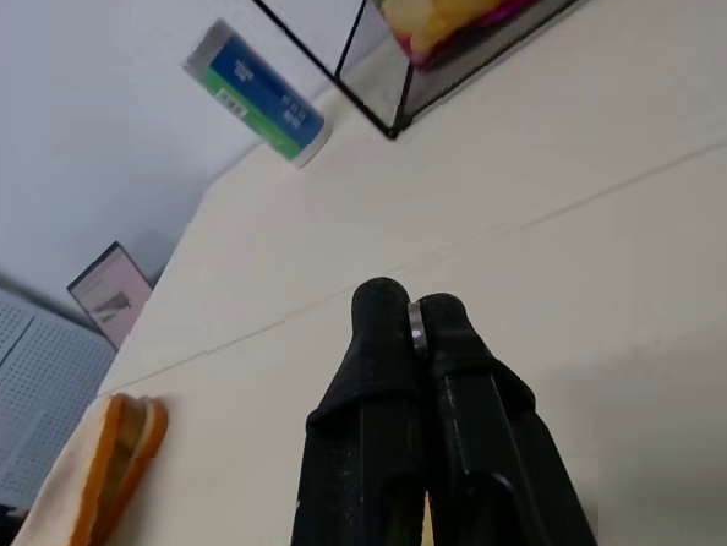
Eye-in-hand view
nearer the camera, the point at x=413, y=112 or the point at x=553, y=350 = The point at x=553, y=350.
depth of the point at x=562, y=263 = 18.9 cm.
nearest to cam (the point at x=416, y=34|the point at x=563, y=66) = The point at x=563, y=66.
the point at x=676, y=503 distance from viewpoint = 12.0 cm.
